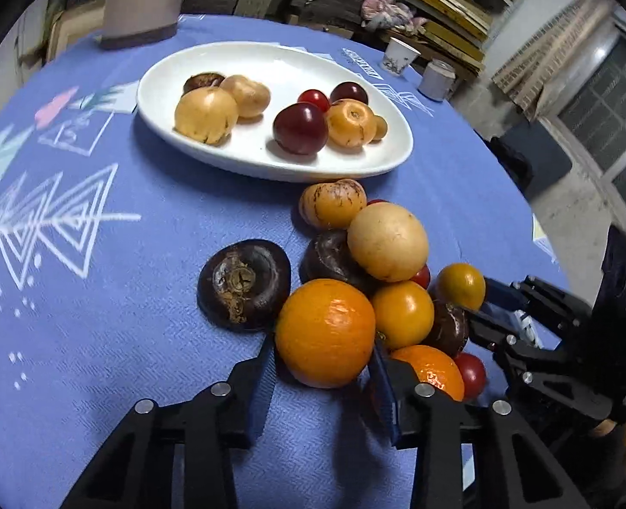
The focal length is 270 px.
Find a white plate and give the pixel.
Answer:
(385, 159)

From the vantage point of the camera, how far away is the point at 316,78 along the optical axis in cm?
28.0

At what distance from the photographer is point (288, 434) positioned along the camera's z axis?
0.334 ft

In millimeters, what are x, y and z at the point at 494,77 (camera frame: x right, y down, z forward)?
(1108, -1148, 1089)

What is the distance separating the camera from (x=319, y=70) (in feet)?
0.916

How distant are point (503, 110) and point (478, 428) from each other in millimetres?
1853

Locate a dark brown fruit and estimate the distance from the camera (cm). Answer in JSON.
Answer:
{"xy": [243, 285], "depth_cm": 11.6}

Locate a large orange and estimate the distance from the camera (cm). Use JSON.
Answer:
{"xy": [324, 333], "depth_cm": 9.5}

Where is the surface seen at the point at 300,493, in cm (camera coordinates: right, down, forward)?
(-0.7, 10.9, 8.5)

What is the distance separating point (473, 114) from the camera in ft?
4.491

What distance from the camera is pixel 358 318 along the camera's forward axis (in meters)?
0.100

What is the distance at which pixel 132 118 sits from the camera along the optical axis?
0.174 meters

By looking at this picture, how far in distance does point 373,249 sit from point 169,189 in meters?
0.131

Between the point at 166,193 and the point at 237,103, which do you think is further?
the point at 237,103

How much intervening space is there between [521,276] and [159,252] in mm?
348

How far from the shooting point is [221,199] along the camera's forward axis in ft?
0.524

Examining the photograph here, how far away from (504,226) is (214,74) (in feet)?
1.220

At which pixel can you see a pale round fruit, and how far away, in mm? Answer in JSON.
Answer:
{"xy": [386, 241], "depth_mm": 120}

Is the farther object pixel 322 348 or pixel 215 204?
pixel 215 204

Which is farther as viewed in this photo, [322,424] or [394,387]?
[322,424]

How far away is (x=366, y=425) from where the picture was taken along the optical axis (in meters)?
0.113
